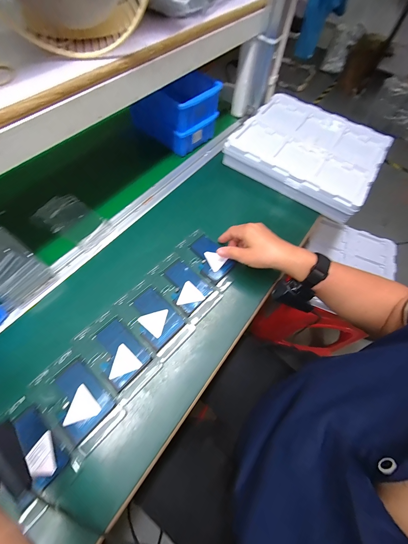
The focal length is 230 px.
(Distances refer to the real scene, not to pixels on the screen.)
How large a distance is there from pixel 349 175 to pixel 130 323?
56.0cm

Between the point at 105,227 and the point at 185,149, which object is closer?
the point at 105,227

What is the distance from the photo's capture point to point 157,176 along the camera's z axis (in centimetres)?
61.2

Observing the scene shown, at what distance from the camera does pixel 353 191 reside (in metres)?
0.534

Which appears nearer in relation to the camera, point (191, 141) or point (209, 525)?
point (209, 525)

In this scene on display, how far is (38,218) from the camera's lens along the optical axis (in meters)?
0.433

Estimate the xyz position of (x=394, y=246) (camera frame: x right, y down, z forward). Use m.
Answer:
(0.632, -0.086, 0.756)

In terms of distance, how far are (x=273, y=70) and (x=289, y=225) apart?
1.319 feet

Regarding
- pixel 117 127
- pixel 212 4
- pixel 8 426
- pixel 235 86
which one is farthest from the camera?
pixel 235 86

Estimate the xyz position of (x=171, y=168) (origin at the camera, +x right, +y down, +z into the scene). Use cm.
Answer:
(-8.4, -27.1, 59.3)

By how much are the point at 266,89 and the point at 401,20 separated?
206.7cm

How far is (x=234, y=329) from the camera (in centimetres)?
40.2

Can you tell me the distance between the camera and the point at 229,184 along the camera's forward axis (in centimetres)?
56.7

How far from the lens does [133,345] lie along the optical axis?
0.352m

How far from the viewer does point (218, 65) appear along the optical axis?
1.892 ft

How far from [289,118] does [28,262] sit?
0.689 meters

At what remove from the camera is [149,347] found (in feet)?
1.161

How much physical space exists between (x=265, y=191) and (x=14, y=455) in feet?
1.990

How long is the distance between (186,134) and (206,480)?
2.319 feet

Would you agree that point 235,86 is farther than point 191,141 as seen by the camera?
Yes

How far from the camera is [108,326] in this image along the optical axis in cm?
35.8

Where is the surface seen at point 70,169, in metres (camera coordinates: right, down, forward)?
(-0.338, -0.259, 0.578)

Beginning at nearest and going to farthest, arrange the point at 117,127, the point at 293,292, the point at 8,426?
the point at 8,426, the point at 293,292, the point at 117,127
